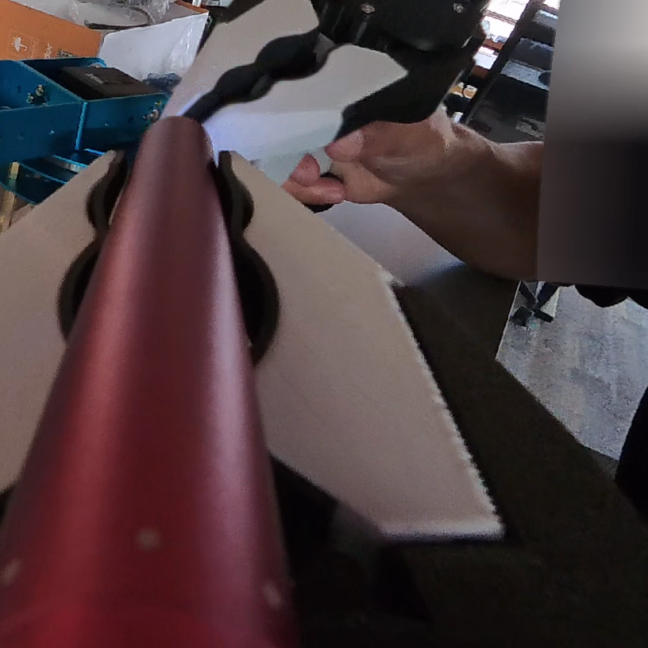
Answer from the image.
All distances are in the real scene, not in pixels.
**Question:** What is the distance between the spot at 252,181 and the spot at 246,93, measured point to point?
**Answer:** 123 mm.

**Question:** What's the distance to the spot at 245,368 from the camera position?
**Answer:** 74 mm.

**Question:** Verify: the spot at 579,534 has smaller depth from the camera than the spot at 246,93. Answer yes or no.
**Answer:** Yes.

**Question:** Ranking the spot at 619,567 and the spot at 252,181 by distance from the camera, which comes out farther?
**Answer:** The spot at 252,181.

